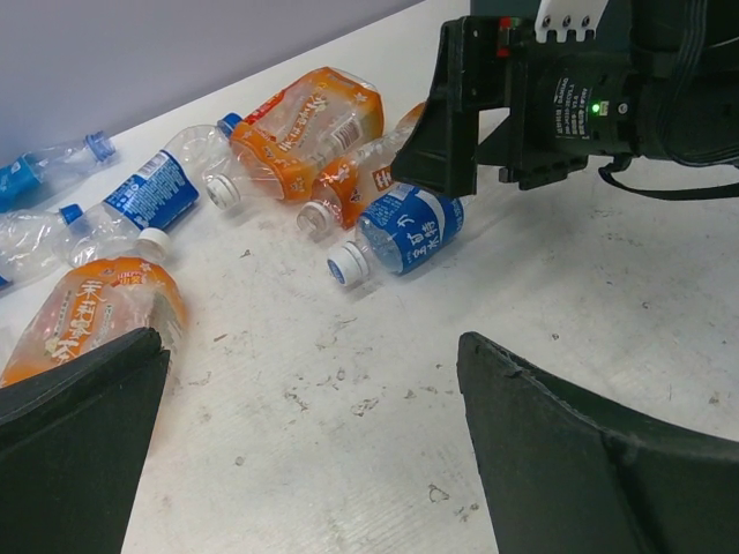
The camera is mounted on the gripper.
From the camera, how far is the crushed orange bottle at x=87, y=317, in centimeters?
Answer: approximately 36 cm
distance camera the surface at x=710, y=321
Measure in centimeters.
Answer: approximately 40 cm
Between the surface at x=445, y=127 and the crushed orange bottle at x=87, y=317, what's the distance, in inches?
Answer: approximately 12 in
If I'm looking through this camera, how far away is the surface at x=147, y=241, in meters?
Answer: approximately 0.44 m
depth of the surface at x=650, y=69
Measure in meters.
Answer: approximately 0.24 m
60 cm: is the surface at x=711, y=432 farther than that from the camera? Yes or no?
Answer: no
